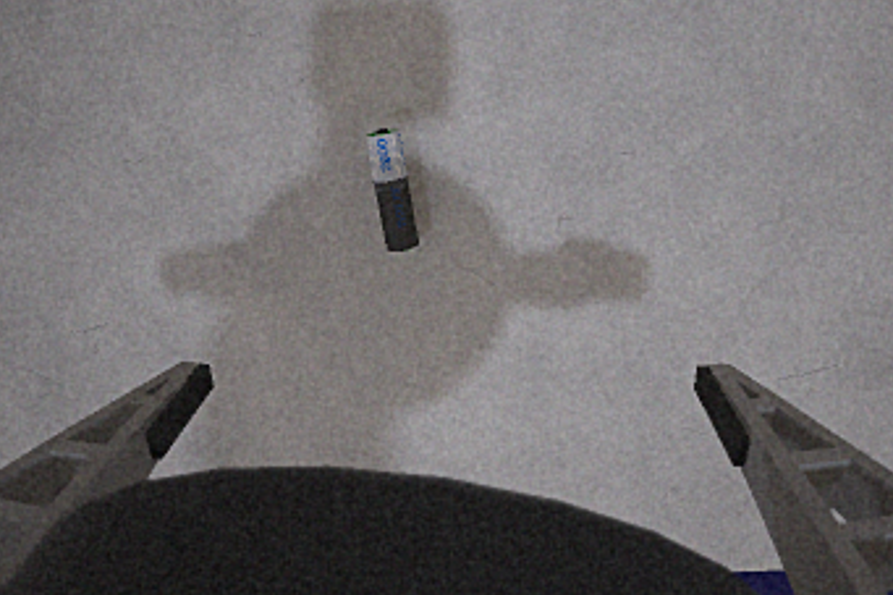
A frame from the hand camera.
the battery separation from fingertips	153 millimetres
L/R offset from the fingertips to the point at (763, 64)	119 millimetres right
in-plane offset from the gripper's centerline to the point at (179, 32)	133 millimetres left, 77 millimetres up
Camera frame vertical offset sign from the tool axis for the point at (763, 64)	up
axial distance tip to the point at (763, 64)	151 millimetres
